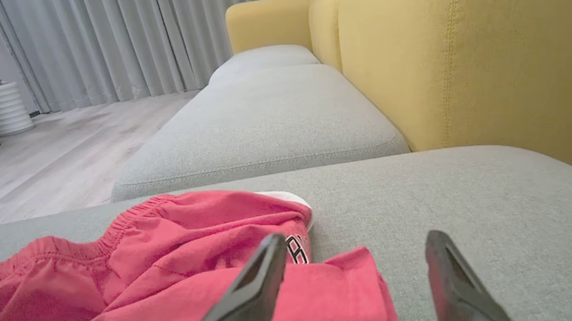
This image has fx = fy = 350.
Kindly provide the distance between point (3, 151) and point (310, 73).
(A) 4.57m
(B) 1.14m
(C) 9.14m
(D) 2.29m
(D)
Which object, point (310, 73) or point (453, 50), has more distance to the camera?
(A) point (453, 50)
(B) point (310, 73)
(B)
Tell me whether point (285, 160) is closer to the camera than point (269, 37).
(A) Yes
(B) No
(A)
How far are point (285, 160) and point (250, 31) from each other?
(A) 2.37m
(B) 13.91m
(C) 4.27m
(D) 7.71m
(A)
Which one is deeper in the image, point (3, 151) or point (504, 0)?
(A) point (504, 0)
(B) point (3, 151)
(B)
